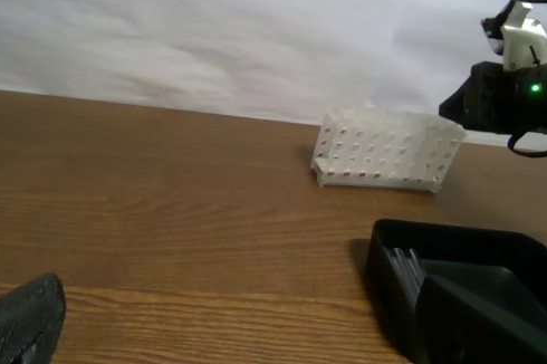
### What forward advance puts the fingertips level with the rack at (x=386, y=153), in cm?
roughly 36.6 cm

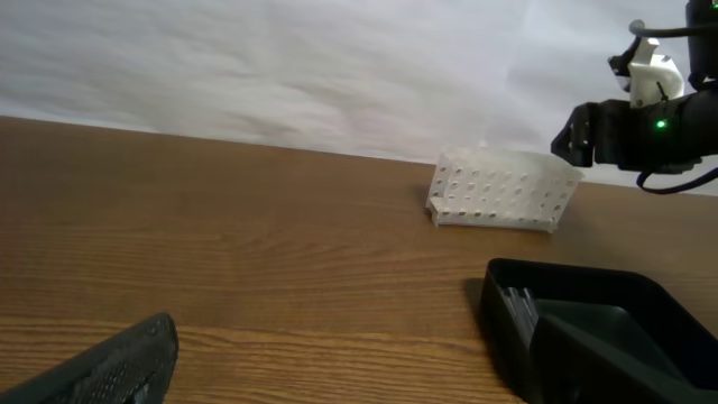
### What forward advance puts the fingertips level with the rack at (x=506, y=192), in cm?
roughly 36.6 cm

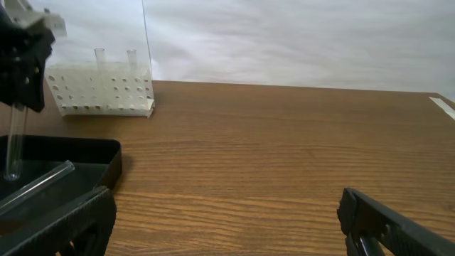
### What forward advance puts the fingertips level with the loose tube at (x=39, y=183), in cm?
roughly 16.1 cm

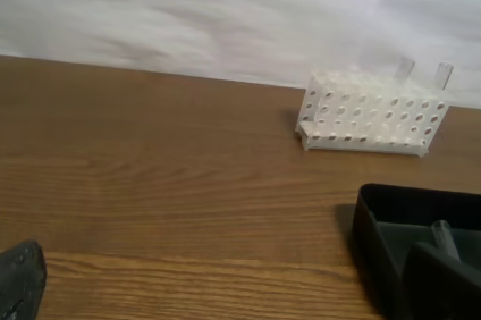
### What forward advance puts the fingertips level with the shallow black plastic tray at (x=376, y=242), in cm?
roughly 17.1 cm

